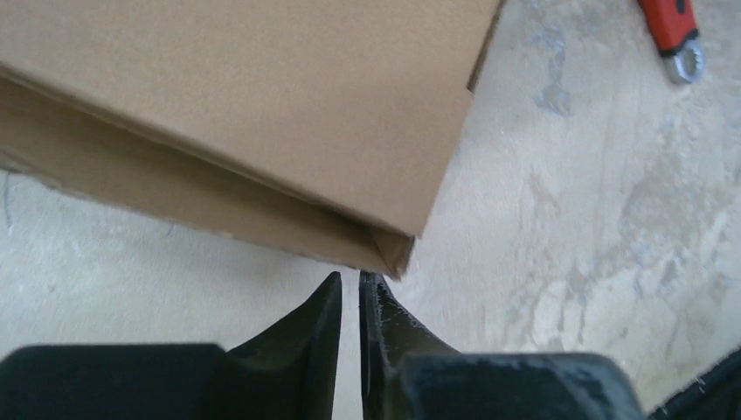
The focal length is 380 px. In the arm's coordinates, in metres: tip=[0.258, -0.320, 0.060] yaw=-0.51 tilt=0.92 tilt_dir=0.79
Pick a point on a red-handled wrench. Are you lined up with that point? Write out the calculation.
Red-handled wrench: pixel (672, 21)
Spot straight below the gripper: (329, 264)
Offset right in the image ≈ 0.237 m
Offset up in the image ≈ 0.164 m
Image right, in the arm's axes = (cos(yaw), sin(yaw)) = (cos(-0.51), sin(-0.51)) = (0.873, -0.488)
Image up, in the arm's axes = (-sin(yaw), cos(yaw)) = (0.488, 0.873)
Move = offset right × image right + offset up × image up = 0.237 × (0.873, -0.488) + 0.164 × (0.488, 0.873) = (0.287, 0.028) m
Target = tip + move = (0.258, -0.320) + (0.287, 0.028) = (0.545, -0.292) m
Length of the move = √(0.287² + 0.028²) = 0.288 m
Lined up (within 0.02 m)? 0.288 ≥ 0.02, so no
